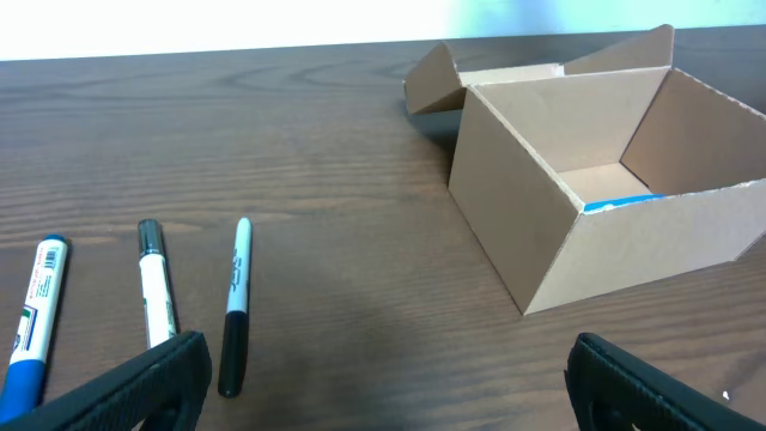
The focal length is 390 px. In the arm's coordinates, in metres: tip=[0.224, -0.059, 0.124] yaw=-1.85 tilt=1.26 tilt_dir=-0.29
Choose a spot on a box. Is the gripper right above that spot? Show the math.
Box: pixel (539, 228)
Going straight down, the gripper lands: below the picture
Error right in the picture ≈ 0.095 m
Error up in the picture ≈ 0.117 m
Picture right, in the arm's axes = (cos(yaw), sin(yaw)) = (cos(-1.85), sin(-1.85)) = (-0.276, -0.961)
Picture up, in the arm's axes = (-sin(yaw), cos(yaw)) = (0.961, -0.276)
Move = error right × picture right + error up × picture up = 0.095 × (-0.276, -0.961) + 0.117 × (0.961, -0.276) = (0.086, -0.124) m
Goal = tip + move = (0.224, -0.059) + (0.086, -0.124) = (0.310, -0.183) m
Distance to move = √(0.086² + (-0.124)²) = 0.151 m
Lined up (within 0.02 m)? 0.151 ≥ 0.02, so no
